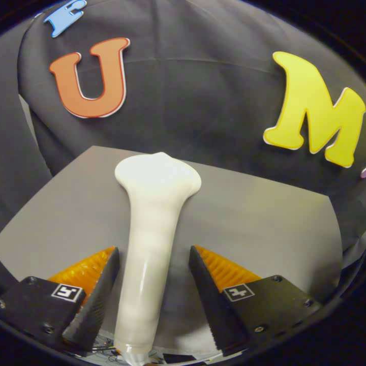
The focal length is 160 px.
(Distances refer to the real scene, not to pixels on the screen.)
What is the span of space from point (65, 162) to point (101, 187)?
0.484 metres

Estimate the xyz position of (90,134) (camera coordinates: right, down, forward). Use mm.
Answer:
(-257, -162, 391)

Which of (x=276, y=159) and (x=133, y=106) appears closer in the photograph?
(x=133, y=106)

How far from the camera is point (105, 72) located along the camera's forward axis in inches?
9.88

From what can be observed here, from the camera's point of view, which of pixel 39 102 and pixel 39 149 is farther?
pixel 39 149

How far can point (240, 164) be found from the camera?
471 mm

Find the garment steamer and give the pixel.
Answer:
(152, 239)

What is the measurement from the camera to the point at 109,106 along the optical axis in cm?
32.7

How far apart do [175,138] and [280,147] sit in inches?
12.20

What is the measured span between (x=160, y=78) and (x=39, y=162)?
59.0 cm

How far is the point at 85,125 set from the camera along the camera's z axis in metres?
0.368

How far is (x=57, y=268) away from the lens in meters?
0.089

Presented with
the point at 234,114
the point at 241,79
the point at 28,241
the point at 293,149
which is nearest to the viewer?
the point at 28,241

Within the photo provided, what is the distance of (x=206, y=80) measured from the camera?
28.0cm

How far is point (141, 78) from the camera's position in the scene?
0.898 feet

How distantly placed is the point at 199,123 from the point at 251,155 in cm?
18.9

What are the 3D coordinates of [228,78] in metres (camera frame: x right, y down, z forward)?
(0.113, -0.261, 0.276)

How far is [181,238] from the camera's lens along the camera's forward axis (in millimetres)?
135
